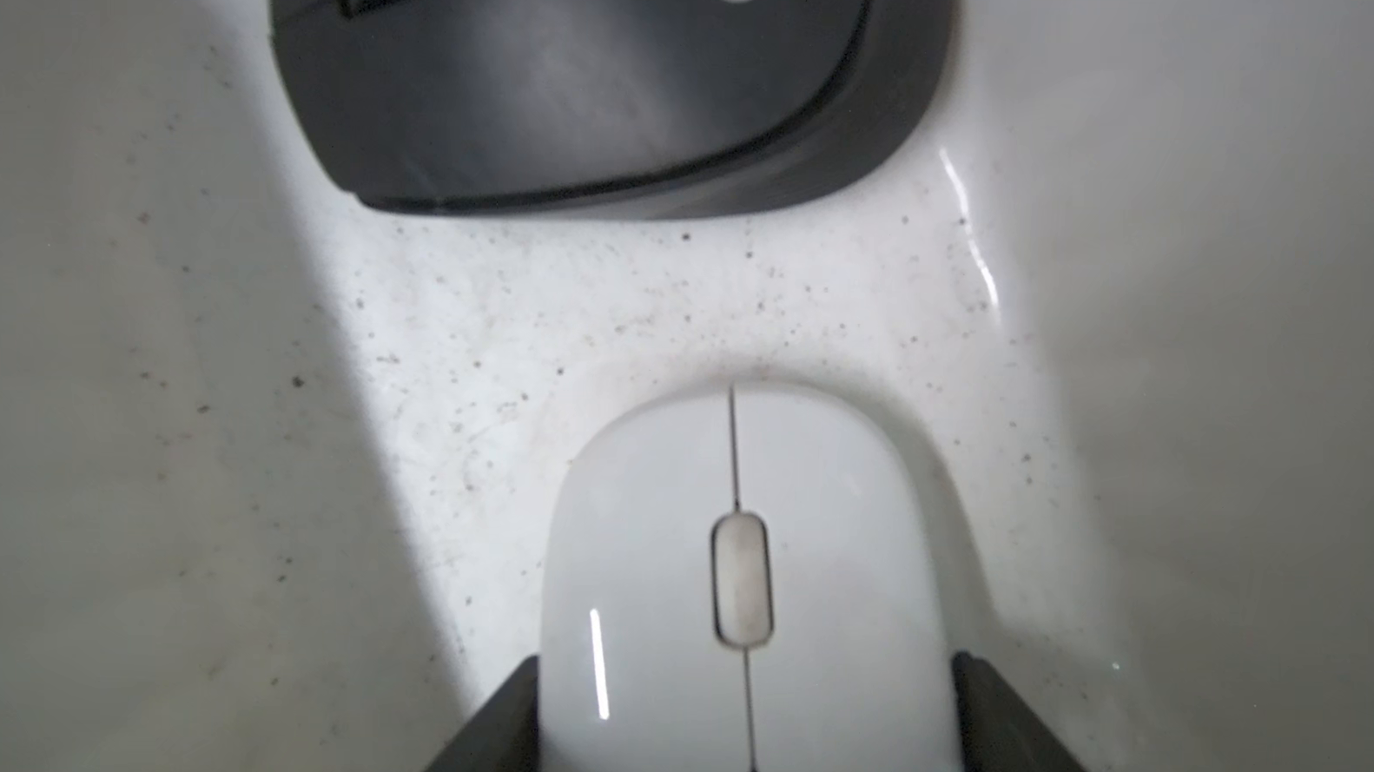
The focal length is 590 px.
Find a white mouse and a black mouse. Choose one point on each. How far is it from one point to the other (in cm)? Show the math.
White mouse: at (752, 757), depth ~ 7.3 cm
Black mouse: at (602, 30), depth ~ 7.3 cm
Difference in the image plane ~ 8.7 cm
Depth difference = 7.3 - 7.3 = 0.0 cm
Distance = sqrt(difference in the image plane**2 + depth difference**2) = sqrt(8.7**2 + 0.0**2) = 8.7 cm
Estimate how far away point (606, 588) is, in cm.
7.9
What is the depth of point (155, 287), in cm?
10.0
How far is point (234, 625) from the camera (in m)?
0.100
